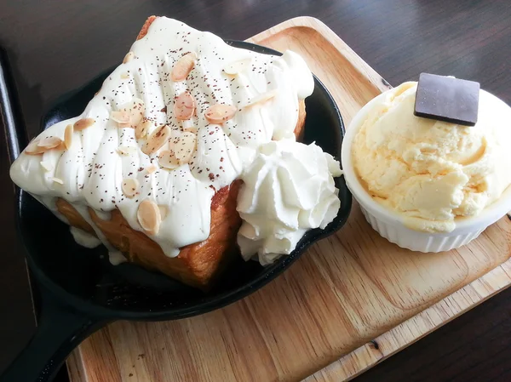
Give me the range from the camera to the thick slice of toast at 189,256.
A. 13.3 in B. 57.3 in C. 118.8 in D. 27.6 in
A
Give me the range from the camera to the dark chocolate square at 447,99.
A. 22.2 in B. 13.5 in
B
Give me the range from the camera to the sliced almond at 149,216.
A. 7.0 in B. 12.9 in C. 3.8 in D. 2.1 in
B
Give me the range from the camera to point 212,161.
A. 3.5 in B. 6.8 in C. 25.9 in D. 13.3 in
D
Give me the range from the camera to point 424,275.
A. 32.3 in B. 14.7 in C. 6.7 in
B
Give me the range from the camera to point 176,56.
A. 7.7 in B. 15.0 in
B
